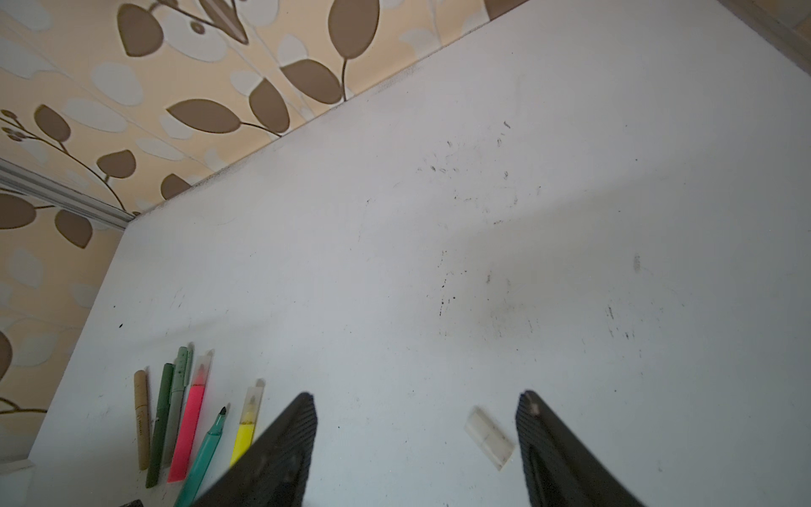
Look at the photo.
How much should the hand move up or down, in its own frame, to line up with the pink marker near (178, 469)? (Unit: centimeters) 27 cm down
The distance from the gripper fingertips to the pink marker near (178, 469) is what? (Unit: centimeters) 40 cm
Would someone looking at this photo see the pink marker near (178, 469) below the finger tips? yes
